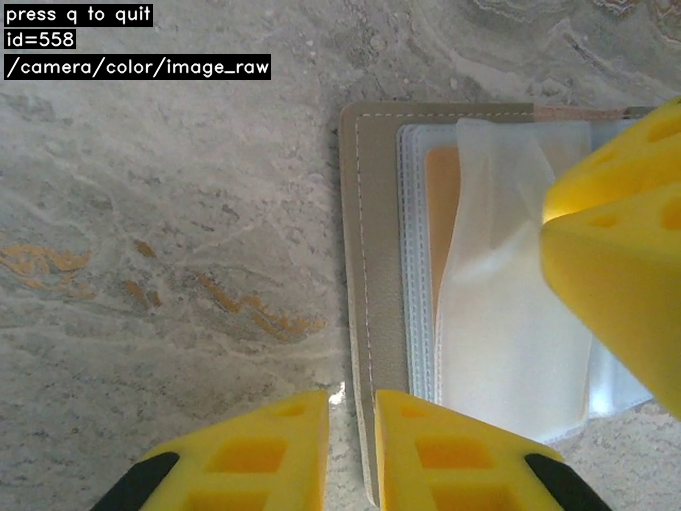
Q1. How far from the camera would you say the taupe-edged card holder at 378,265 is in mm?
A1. 110 mm

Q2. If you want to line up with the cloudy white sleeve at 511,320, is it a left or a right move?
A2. right

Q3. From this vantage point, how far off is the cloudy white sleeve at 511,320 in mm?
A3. 120 mm

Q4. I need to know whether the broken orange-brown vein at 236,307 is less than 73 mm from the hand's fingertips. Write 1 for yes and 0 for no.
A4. 1

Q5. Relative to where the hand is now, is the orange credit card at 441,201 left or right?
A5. right

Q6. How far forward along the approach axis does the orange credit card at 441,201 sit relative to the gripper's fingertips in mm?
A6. 37 mm

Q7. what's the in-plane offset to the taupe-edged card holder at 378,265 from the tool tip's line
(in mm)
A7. right 7 mm, up 22 mm

